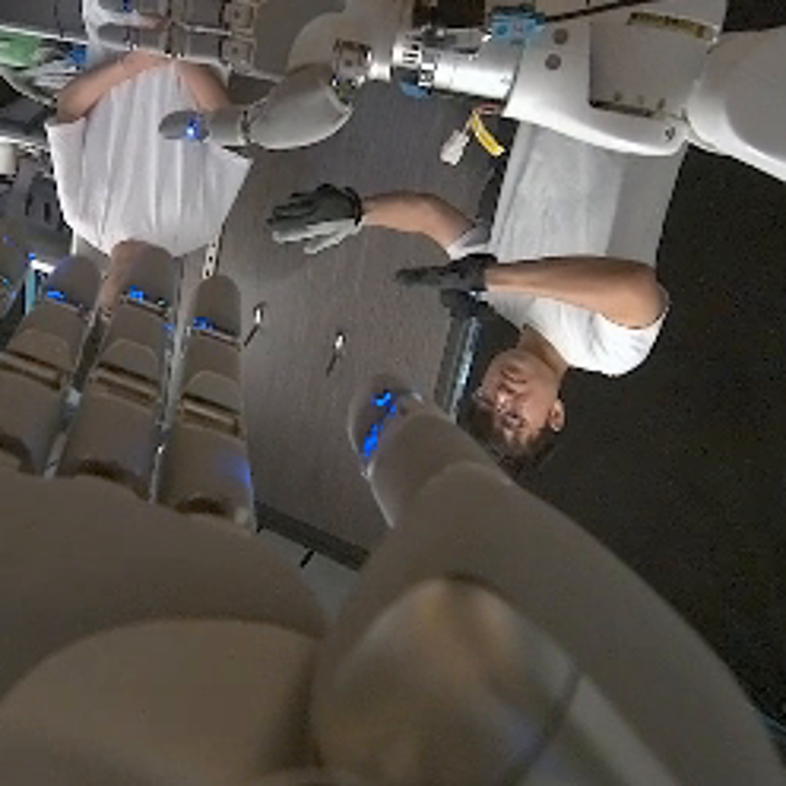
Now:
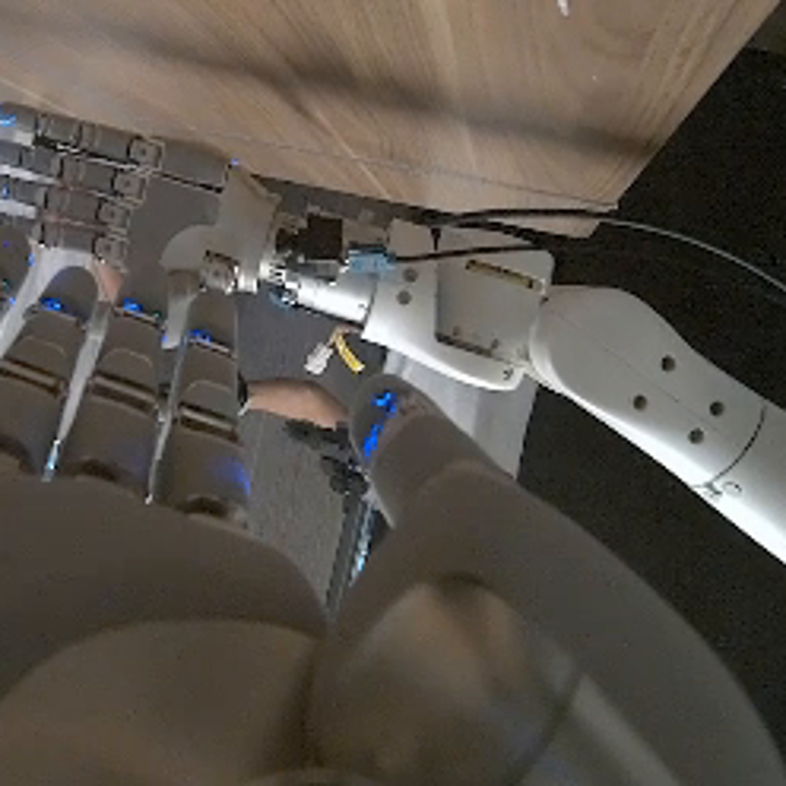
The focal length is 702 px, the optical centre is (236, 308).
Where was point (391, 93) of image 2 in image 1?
out of view
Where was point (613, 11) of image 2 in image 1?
out of view
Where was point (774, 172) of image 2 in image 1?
out of view
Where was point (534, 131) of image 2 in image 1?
out of view
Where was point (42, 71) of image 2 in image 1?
out of view
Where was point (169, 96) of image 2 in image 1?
out of view
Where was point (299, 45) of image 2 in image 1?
out of view
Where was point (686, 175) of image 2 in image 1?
out of view
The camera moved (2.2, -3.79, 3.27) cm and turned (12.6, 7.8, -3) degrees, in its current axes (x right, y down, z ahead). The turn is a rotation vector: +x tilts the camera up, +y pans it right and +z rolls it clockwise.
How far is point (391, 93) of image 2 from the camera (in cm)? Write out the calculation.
Same point in image 1: out of view, so can't triangulate
Estimated depth ~ 42.2 cm
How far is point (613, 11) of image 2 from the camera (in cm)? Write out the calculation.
Same point in image 1: out of view, so can't triangulate
Estimated depth ~ 25.7 cm
